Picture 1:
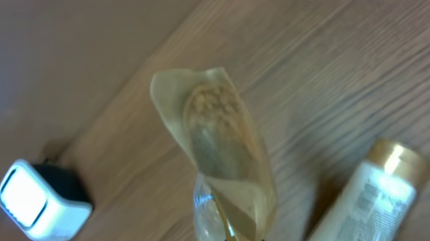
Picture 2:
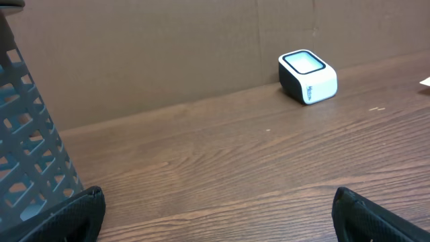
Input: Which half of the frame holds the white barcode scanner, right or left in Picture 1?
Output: Left
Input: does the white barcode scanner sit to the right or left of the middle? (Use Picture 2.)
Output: Right
